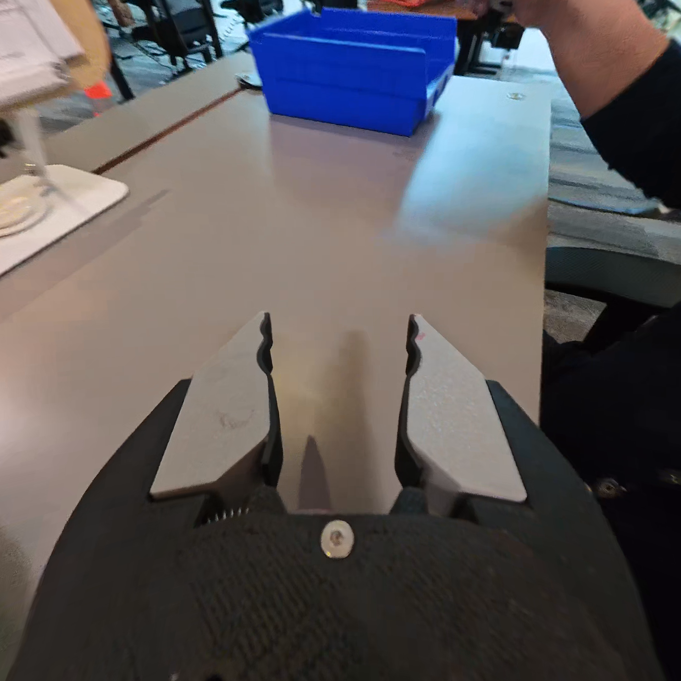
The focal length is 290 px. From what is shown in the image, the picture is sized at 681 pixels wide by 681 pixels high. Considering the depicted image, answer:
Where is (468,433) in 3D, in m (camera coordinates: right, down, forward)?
(0.033, 0.024, 0.073)

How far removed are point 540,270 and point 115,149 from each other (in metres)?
0.619

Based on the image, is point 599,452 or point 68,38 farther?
point 68,38

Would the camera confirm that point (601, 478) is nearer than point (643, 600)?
No

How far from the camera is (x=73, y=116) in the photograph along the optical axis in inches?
96.13

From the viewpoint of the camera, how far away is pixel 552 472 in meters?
0.064

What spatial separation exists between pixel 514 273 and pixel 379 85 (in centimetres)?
35.2

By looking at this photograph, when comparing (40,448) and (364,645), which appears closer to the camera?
(364,645)

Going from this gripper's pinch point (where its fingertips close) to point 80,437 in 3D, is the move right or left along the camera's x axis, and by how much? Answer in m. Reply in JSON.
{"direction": "left", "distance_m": 0.185}

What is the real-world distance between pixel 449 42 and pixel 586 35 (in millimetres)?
299

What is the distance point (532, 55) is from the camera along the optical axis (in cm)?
310.5

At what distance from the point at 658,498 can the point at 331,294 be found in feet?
0.899

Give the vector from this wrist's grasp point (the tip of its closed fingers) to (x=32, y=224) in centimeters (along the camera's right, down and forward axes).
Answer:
(-35.6, -11.9, 17.8)

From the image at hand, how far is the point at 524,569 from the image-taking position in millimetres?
46

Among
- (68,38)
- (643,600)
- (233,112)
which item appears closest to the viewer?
(643,600)

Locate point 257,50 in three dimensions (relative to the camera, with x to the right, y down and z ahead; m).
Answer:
(-0.128, -0.448, 0.441)

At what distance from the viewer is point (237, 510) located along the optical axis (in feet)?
0.224

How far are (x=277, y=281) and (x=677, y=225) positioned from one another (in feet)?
7.747

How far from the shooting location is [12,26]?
238 mm

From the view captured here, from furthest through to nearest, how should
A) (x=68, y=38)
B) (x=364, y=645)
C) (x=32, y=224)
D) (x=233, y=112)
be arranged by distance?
(x=233, y=112), (x=32, y=224), (x=68, y=38), (x=364, y=645)

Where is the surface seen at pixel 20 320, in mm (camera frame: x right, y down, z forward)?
(-293, -19, 261)

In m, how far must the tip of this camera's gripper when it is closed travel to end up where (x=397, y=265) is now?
0.169

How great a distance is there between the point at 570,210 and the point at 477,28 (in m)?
1.031

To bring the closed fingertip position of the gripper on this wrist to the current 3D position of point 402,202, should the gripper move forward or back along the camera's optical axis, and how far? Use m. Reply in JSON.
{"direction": "forward", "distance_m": 0.209}

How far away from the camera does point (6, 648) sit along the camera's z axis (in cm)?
14.5

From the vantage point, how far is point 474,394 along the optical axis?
0.085m

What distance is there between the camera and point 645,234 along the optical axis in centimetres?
151.5
